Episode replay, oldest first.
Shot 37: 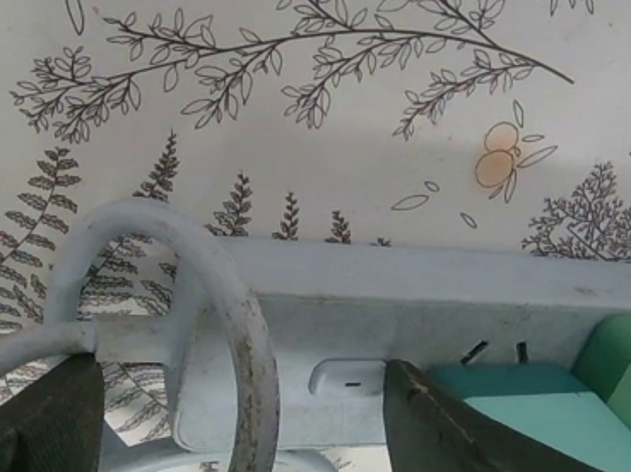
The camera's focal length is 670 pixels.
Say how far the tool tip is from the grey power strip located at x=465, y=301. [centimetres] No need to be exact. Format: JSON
{"answer_cm": 5}

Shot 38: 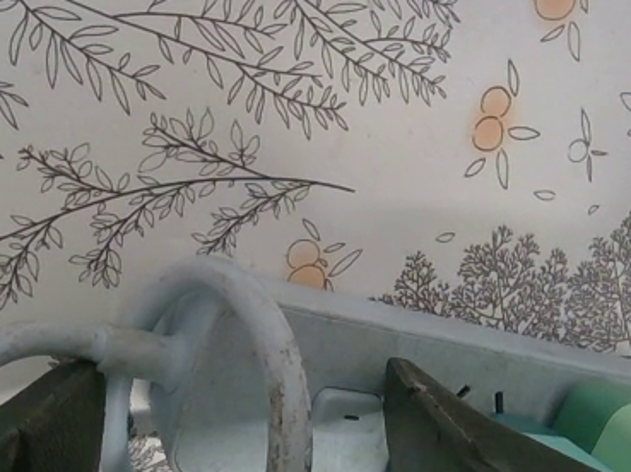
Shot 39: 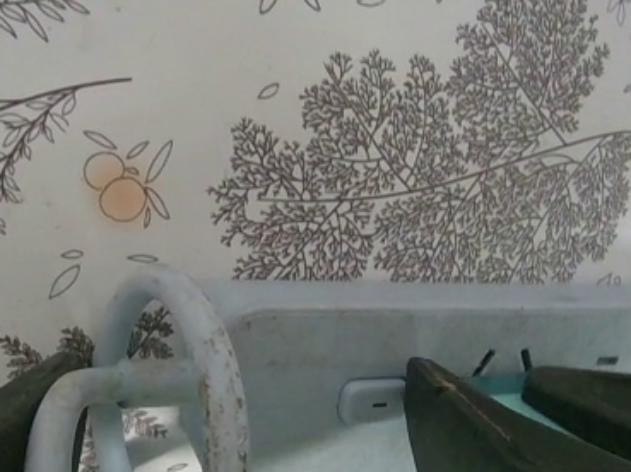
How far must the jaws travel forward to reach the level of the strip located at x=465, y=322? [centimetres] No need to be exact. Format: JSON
{"answer_cm": 1}

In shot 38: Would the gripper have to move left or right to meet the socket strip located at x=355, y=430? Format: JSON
{"answer": "right"}

